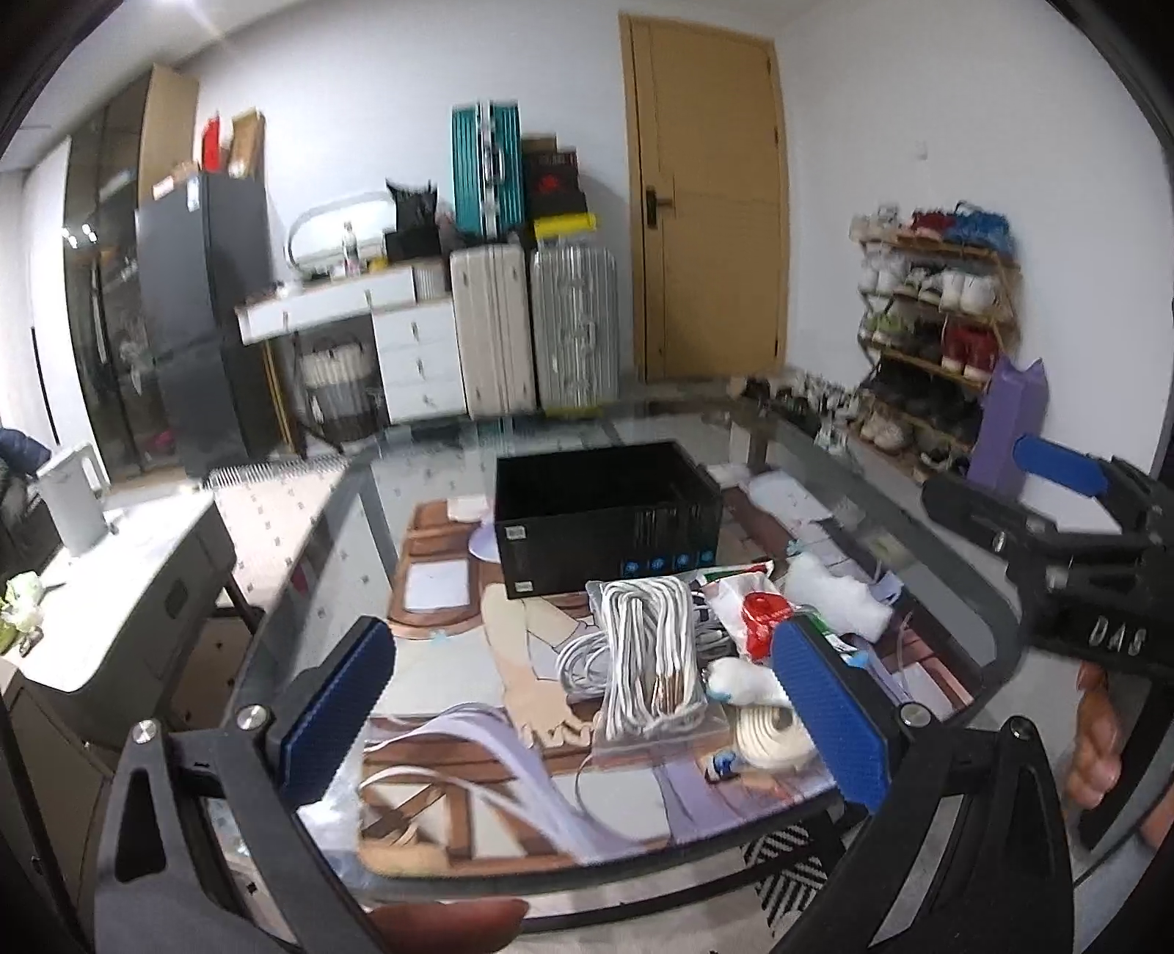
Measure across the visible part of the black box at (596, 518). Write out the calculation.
Physical size ≈ 17.1 cm
Opposite edges: (496, 529), (722, 505)
Size in the image = √((722 − 496)² + (529 − 505)²) = 227 px
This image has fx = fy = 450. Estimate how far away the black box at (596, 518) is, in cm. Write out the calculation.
Depth = focal length × physical size / size in the image = 450 × 17.1 / 227 = 33.9 cm
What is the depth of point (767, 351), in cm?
241.3
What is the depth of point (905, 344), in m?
1.282
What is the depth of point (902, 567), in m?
0.345
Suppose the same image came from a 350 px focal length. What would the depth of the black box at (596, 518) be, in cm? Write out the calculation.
Depth = focal length × physical size / size in the image = 350 × 17.1 / 227 = 26.4 cm
